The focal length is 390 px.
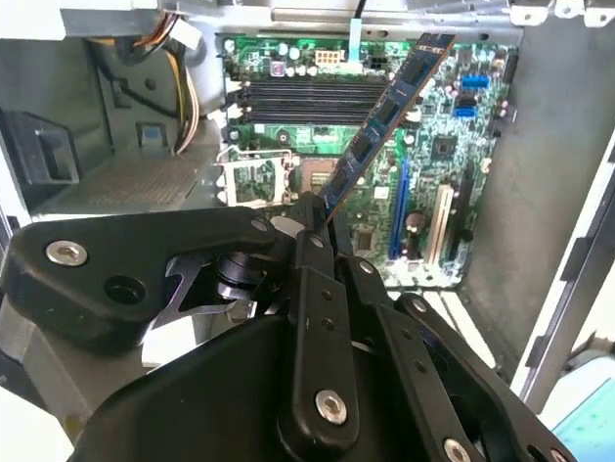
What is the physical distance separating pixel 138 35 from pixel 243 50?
0.081 meters

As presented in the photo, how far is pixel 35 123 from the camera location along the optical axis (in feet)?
0.647

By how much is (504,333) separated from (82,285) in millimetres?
365

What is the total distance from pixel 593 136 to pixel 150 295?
28.2 cm

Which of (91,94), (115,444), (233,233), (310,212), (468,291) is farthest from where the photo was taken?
(468,291)

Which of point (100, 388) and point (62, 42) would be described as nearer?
point (100, 388)

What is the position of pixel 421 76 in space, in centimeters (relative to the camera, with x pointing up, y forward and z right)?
(5.3, 13.3, 3.9)

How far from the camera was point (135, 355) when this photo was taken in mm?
69

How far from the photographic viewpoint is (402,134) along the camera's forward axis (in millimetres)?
348

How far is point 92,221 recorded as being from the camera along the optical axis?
0.078 metres

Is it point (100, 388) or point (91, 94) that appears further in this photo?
point (91, 94)

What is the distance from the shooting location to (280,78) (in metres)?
0.319

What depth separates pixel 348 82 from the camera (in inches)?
12.69

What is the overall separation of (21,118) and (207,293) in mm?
168

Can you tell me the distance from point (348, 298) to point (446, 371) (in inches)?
1.23

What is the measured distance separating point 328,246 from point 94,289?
72 millimetres

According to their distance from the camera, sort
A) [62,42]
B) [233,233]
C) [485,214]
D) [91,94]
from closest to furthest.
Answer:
[233,233], [62,42], [91,94], [485,214]

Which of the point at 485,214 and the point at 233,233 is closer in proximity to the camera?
the point at 233,233

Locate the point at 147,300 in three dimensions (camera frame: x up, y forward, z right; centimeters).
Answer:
(-1.2, 6.9, -2.9)

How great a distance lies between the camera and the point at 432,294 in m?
0.423

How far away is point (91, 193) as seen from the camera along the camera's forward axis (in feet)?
0.830

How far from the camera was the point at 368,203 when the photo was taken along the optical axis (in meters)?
0.379

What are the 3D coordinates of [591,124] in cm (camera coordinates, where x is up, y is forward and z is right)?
(6.8, 24.6, 18.2)
